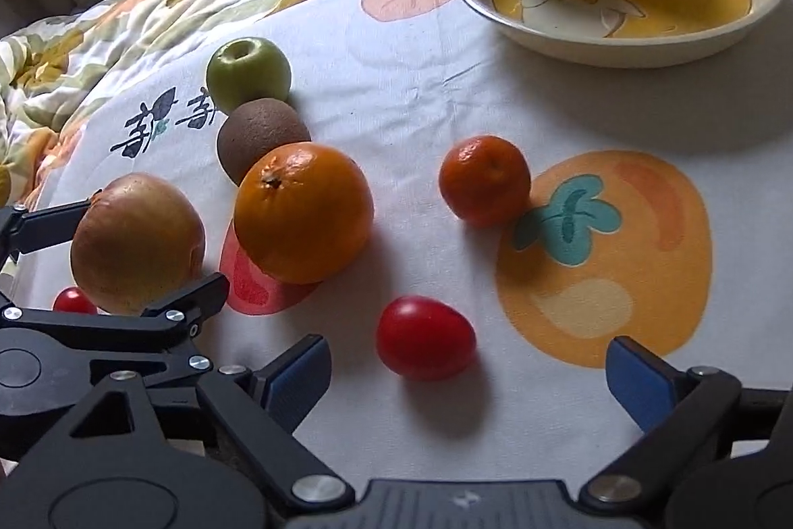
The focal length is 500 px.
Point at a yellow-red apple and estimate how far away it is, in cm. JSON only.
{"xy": [136, 251], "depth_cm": 18.6}
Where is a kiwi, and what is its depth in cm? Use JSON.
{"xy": [261, 136], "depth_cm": 23.8}
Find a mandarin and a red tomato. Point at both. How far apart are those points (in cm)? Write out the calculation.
Mandarin: pixel (486, 188), depth ≈ 19.6 cm
Red tomato: pixel (426, 337), depth ≈ 17.1 cm
Gap across the image ≈ 5.7 cm
Depth gap = 19.6 - 17.1 = 2.5 cm
Distance = √(gap across the image² + depth gap²) = √(5.7² + 2.5²) = 6.2 cm
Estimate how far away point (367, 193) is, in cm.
20.8
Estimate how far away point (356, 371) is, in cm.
19.2
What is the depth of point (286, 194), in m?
0.187
